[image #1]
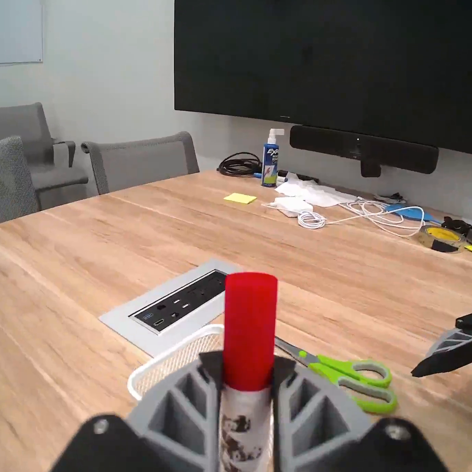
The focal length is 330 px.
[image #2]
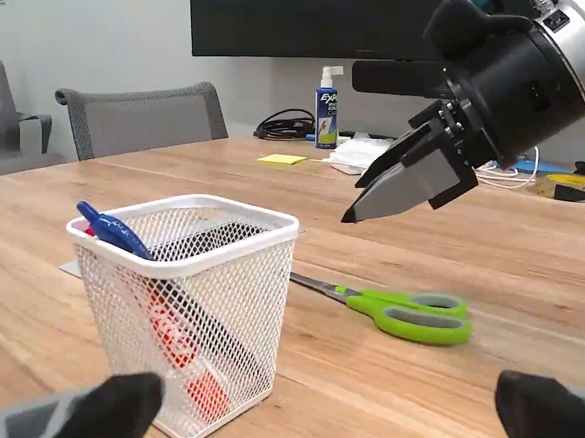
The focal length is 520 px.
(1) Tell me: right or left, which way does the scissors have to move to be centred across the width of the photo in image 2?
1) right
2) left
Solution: 2
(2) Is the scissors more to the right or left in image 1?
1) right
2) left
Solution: 1
